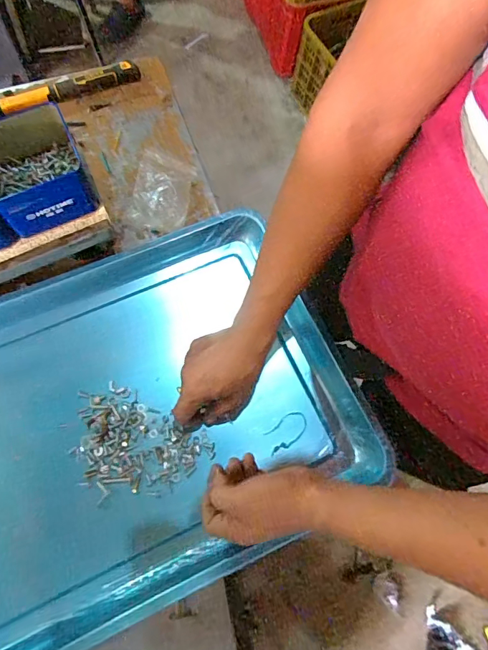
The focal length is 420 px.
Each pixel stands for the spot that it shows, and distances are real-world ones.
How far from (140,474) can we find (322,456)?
0.223m

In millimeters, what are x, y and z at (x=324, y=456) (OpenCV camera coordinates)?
(94, 153, 566)

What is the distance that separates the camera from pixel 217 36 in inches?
66.26

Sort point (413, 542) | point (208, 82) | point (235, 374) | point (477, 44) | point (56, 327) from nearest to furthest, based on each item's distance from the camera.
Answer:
1. point (477, 44)
2. point (413, 542)
3. point (235, 374)
4. point (56, 327)
5. point (208, 82)

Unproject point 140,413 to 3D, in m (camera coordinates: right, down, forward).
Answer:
(-0.136, 0.107, 0.558)

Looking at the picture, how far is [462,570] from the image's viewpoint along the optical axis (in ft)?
1.180

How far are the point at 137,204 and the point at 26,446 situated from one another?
363 millimetres

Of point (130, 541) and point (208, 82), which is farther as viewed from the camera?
point (208, 82)

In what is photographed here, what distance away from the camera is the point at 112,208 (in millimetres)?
630

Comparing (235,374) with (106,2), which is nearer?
(235,374)

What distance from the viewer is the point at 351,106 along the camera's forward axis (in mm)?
328

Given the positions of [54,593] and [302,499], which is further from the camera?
[54,593]

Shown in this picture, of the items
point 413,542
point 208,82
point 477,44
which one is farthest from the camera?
point 208,82

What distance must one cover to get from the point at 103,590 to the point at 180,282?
0.374m

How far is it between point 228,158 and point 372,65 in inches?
46.94

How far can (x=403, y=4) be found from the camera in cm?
25.5

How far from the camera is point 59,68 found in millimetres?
1655

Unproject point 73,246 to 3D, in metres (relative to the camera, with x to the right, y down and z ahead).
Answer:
(-0.218, -0.102, 0.511)

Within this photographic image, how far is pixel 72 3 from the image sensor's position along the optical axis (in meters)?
1.776

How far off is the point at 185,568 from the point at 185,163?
0.543m

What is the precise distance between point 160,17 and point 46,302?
1.697 m

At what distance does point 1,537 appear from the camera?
52.3 centimetres

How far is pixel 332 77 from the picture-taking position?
32.4 cm
